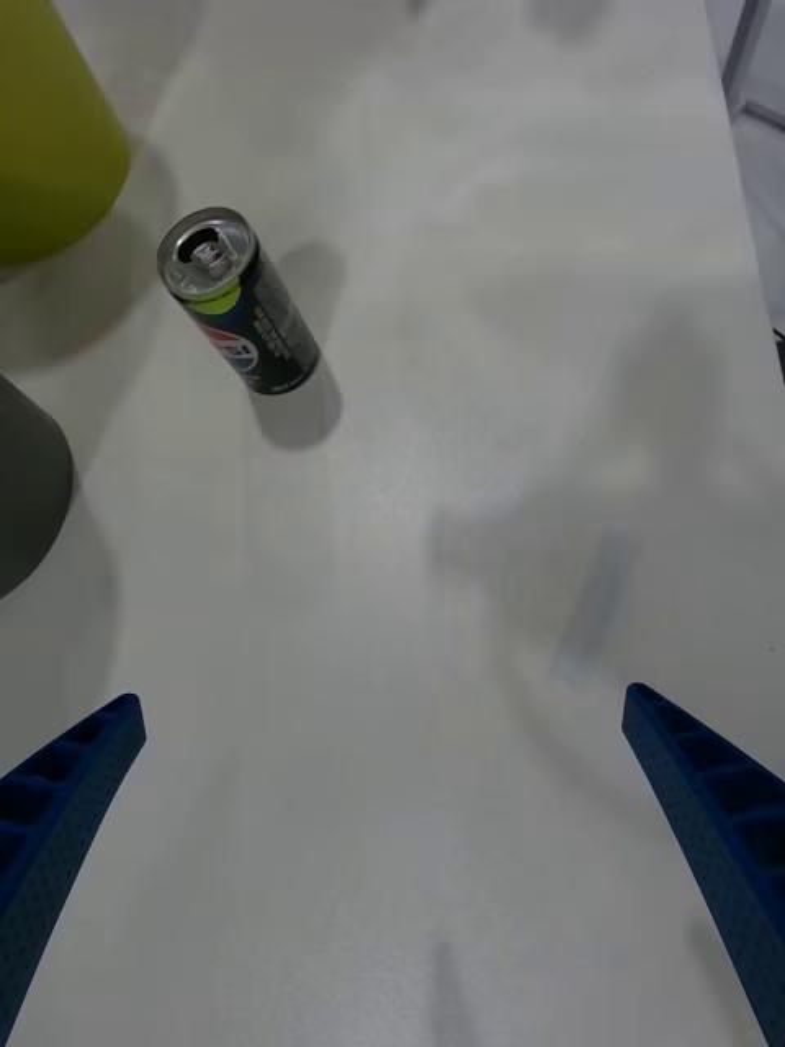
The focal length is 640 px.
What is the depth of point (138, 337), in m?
0.437
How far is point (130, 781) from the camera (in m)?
0.350
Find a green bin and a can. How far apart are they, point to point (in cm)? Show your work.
Green bin: pixel (48, 133), depth ≈ 41.4 cm
Can: pixel (239, 300), depth ≈ 31.8 cm
Difference across the image ≈ 20.6 cm
Depth difference = 41.4 - 31.8 = 9.6 cm
Total distance = √(difference across the image² + depth difference²) = √(20.6² + 9.6²) = 22.7 cm
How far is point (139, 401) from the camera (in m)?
0.421
